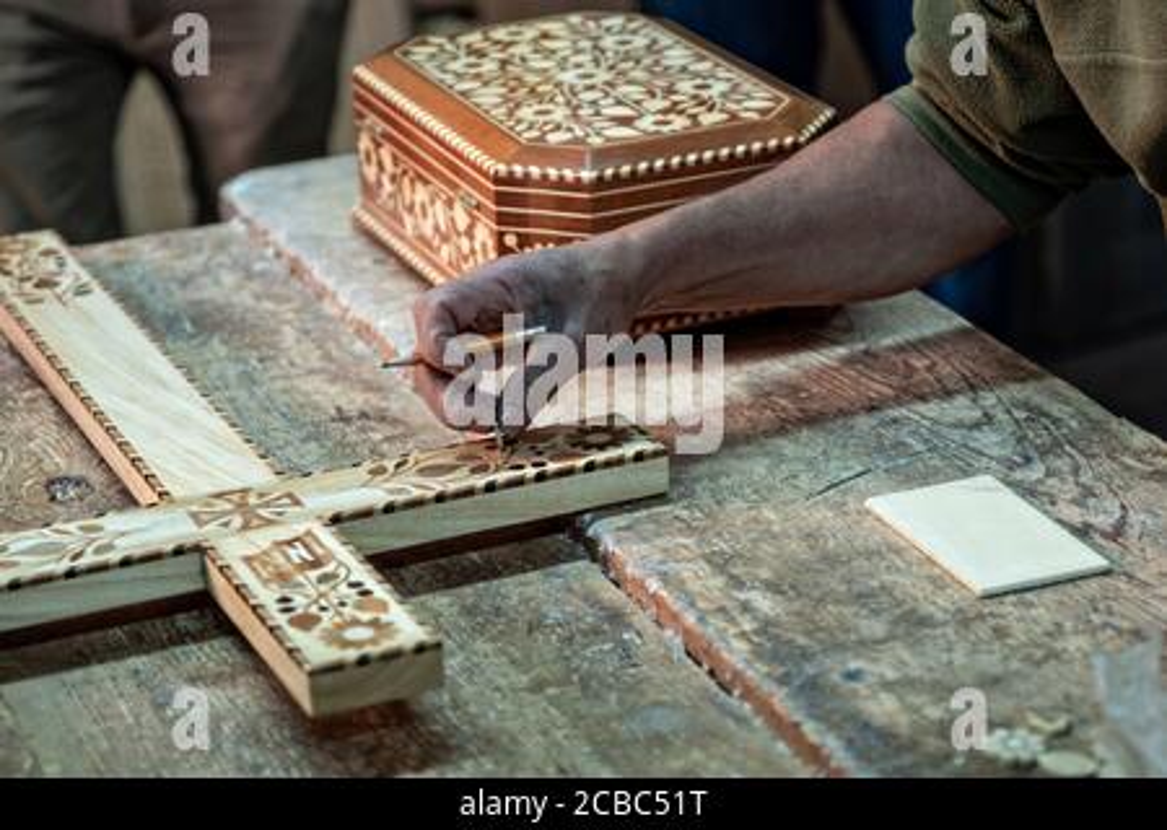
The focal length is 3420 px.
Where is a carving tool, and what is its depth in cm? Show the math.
Pixel: (481, 351)
Endpoints: (382, 367), (545, 333)
Span in pixels = sqrt((545 - 382)**2 + (367 - 333)**2) = 167 px
Actual span ~ 9.4 cm
Distance from the camera = focal length * actual span / span in pixels = 3420 * 9.4 / 167 = 192.5 cm
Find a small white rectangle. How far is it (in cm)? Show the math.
Pixel: (986, 535)
Endpoints: (870, 499), (1108, 569)
Span in pixels = sqrt((1108 - 870)**2 + (569 - 499)**2) = 248 px
Actual span ~ 13.3 cm
Distance from the camera = focal length * actual span / span in pixels = 3420 * 13.3 / 248 = 183.4 cm
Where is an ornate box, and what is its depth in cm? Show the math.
Pixel: (556, 133)
Endpoints: (364, 164), (825, 107)
Span in pixels = sqrt((825 - 364)**2 + (164 - 107)**2) = 465 px
Actual span ~ 28.9 cm
Distance from the camera = focal length * actual span / span in pixels = 3420 * 28.9 / 465 = 212.6 cm
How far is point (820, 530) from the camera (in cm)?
185.8
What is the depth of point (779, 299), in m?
2.088
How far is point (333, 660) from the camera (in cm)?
168.1
